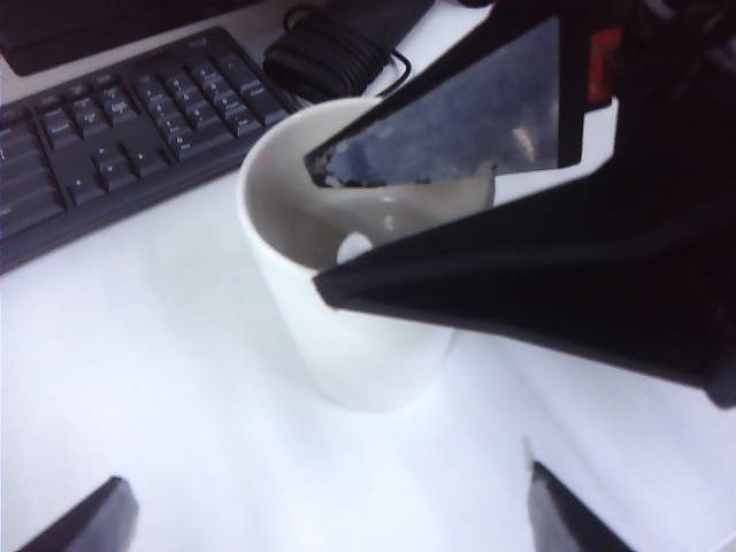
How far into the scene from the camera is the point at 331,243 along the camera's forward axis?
0.721 ft

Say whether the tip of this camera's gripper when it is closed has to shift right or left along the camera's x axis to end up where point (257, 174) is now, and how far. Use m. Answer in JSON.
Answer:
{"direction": "left", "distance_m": 0.031}

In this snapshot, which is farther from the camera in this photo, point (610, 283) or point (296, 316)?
point (296, 316)

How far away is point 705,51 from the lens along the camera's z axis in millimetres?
103

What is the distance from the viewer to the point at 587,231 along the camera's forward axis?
8.7 centimetres

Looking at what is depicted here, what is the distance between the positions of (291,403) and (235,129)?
17.5 cm

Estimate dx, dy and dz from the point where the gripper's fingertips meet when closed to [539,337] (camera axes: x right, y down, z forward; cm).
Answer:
(4.2, -2.6, 1.2)

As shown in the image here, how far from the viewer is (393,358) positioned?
0.190 m

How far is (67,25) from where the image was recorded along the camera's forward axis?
26.6 cm

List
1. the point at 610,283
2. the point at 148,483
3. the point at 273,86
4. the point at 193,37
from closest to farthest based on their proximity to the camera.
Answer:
the point at 610,283 → the point at 148,483 → the point at 273,86 → the point at 193,37

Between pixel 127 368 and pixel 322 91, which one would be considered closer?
pixel 127 368

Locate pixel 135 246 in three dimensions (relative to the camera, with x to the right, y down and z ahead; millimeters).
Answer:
(-143, -18, 309)

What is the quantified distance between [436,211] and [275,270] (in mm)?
74

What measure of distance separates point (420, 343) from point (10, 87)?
1.270 ft

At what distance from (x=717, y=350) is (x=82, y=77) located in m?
0.407

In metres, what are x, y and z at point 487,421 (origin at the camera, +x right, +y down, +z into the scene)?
(0.051, 0.068, 0.246)

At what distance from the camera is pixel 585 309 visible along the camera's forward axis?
109 mm

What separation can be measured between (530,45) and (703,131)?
5.5 centimetres

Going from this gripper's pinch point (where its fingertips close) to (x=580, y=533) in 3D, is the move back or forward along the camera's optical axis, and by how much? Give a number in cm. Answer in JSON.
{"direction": "back", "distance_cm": 1.8}

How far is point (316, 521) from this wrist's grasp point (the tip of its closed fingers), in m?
0.146

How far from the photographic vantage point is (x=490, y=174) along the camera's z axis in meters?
0.148

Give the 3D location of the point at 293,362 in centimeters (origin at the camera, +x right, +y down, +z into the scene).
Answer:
(-4.3, 4.4, 26.6)

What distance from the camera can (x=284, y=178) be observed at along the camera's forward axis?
189mm

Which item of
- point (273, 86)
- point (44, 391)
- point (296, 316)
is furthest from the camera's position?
point (273, 86)

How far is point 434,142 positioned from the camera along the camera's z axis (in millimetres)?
138

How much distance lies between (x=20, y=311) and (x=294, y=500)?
0.186 meters

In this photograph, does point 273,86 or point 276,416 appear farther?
point 273,86
